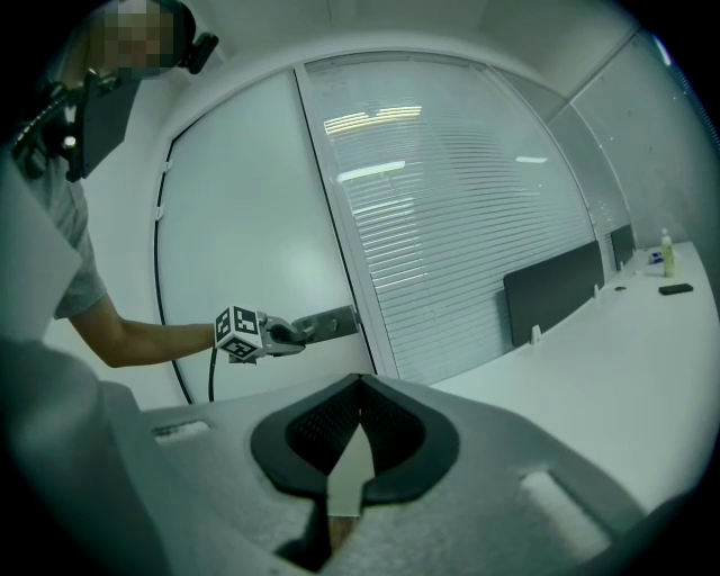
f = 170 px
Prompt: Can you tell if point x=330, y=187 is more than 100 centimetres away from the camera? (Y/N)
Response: N

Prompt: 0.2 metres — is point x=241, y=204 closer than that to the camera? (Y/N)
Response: N

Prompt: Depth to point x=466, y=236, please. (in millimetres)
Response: 458 millimetres.

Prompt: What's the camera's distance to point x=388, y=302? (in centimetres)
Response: Depth: 46.2 centimetres.

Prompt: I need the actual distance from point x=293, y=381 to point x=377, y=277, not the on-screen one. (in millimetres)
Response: Around 417 millimetres, point to point.

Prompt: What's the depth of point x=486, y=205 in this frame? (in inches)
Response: It's roughly 17.9 inches from the lens.

